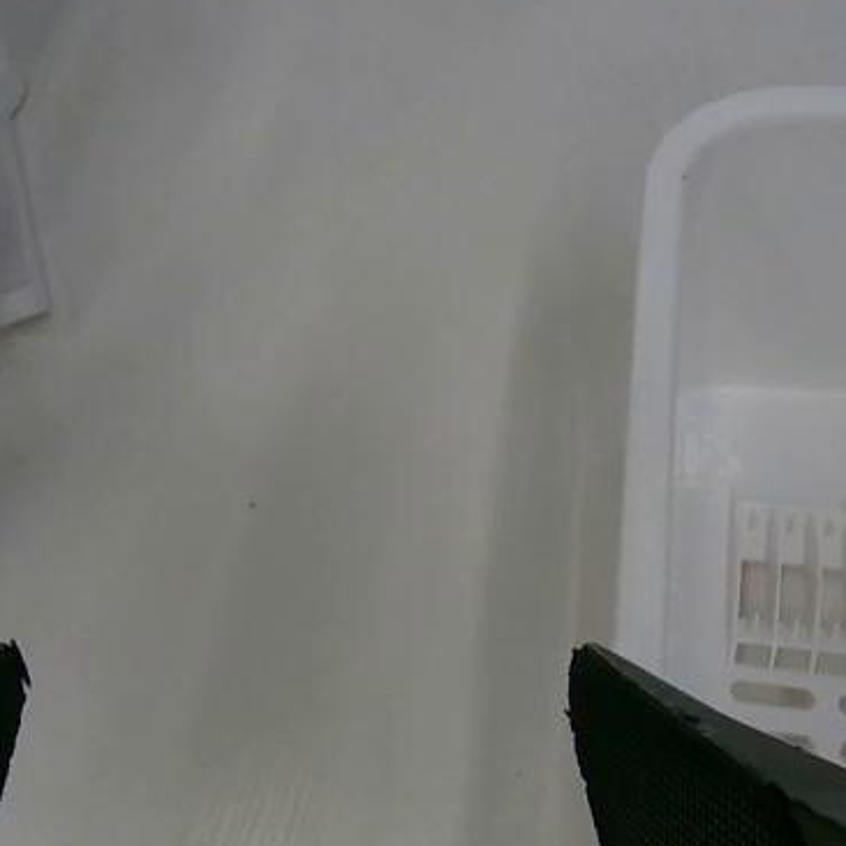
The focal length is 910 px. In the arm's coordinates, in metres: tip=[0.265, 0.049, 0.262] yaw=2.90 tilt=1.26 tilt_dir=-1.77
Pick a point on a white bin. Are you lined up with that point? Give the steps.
White bin: pixel (837, 532)
Spot straight below the gripper: (375, 804)
Offset right in the image: about 0.196 m
Offset up in the image: about 0.103 m
Image right, in the arm's axes = (cos(yaw), sin(yaw)) = (cos(2.90), sin(2.90)) = (-0.971, 0.239)
Image up, in the arm's axes = (-sin(yaw), cos(yaw)) = (-0.239, -0.971)
Move = offset right * image right + offset up * image up = 0.196 * (-0.971, 0.239) + 0.103 * (-0.239, -0.971) = (-0.215, -0.053) m
New position = tip + move = (0.265, 0.049) + (-0.215, -0.053) = (0.050, -0.004) m
Length of the move = sqrt((-0.215)^2 + (-0.053)^2) = 0.221 m
Lined up (within 0.02 m)? 0.221 >= 0.02, so no
